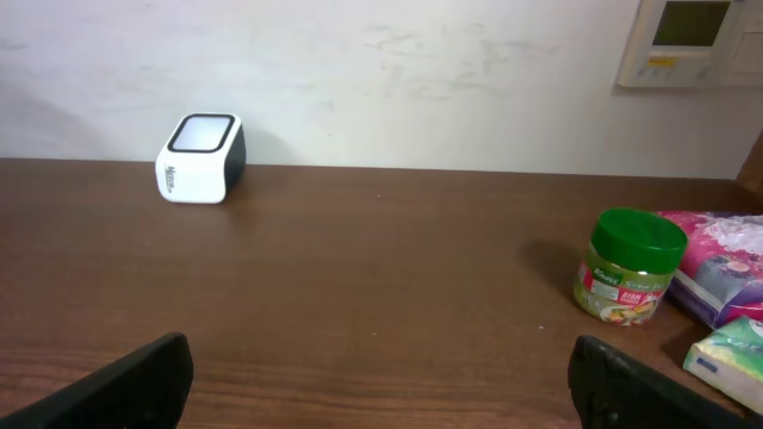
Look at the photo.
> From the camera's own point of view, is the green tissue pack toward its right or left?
right
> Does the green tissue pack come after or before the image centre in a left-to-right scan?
after
